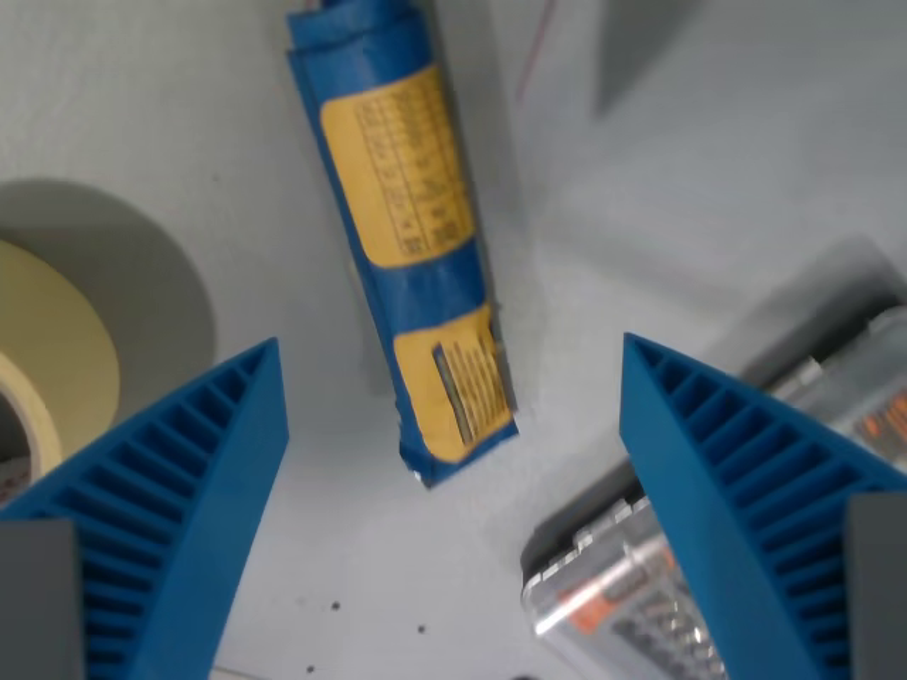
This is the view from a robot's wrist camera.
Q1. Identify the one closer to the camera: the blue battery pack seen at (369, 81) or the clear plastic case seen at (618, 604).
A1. The blue battery pack.

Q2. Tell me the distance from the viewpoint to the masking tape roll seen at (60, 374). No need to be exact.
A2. Roughly 257 mm.

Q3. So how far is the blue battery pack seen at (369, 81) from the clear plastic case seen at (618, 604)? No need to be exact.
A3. Roughly 207 mm.

